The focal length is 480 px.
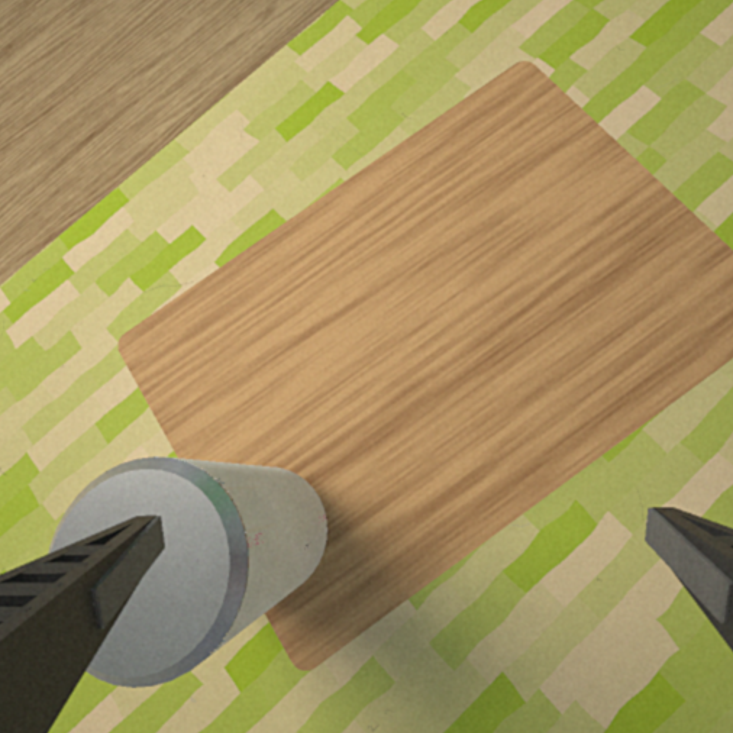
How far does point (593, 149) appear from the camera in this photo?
28.9cm

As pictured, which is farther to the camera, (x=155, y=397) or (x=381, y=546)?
(x=155, y=397)

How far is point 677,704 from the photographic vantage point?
0.220 m

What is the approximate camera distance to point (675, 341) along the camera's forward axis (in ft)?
0.843

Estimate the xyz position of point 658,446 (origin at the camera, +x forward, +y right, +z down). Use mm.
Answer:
(246, 151, 41)

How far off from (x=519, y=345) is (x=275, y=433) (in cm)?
14.6

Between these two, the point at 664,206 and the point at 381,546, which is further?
the point at 664,206

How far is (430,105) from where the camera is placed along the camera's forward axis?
312 millimetres

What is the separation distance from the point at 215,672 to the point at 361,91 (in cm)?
35.8

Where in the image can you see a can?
(203, 559)

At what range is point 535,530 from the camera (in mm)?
245

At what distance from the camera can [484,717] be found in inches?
9.01

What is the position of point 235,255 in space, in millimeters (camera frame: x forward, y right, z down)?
(305, -83, -70)

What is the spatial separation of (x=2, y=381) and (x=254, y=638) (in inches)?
8.78

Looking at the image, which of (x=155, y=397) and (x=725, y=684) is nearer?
(x=725, y=684)

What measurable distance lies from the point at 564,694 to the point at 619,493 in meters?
0.099

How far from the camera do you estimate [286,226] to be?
1.000ft

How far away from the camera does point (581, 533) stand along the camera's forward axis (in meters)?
0.242
